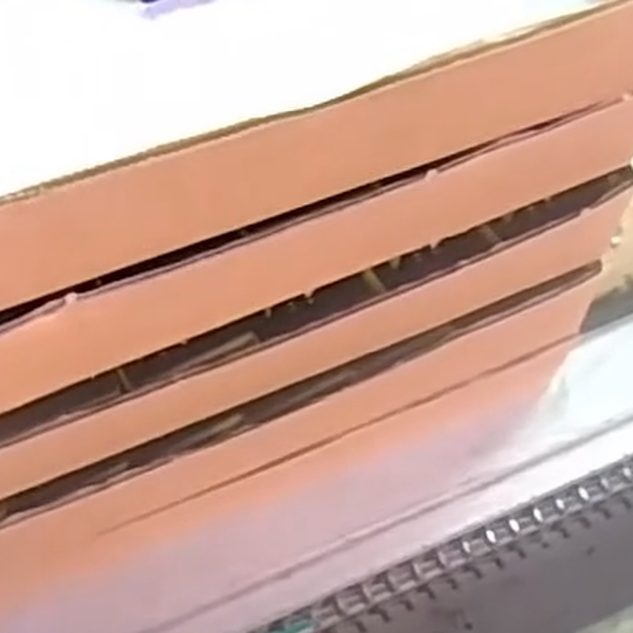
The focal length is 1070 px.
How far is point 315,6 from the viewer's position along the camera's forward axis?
262 mm

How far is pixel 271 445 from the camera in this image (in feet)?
1.047

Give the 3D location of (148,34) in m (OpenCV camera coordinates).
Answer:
(-0.040, -0.067, 0.254)

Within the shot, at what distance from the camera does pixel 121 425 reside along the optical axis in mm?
282

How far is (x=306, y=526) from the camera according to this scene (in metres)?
0.342

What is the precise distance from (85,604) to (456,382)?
13.3 cm

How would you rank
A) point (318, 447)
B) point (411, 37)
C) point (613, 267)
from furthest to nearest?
1. point (613, 267)
2. point (318, 447)
3. point (411, 37)

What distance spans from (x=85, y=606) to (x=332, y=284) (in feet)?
0.424

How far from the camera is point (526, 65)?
231mm

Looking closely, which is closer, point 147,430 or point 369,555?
point 147,430

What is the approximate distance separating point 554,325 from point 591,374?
1.74 inches

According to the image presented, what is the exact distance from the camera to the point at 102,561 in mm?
319

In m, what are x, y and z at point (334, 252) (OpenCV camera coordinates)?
(0.005, -0.016, 0.276)

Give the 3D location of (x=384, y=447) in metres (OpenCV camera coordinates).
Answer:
(0.021, 0.041, 0.341)

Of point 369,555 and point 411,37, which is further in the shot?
point 369,555

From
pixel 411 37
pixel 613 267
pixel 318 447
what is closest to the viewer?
pixel 411 37

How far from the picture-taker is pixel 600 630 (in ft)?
1.509

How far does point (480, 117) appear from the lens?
242 millimetres

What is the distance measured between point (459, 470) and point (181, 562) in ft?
0.321

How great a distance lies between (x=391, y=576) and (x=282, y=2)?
192 mm

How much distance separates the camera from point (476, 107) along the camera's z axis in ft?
0.784

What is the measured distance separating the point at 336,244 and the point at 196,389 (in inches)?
2.15

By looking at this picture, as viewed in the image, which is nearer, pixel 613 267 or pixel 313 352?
pixel 313 352
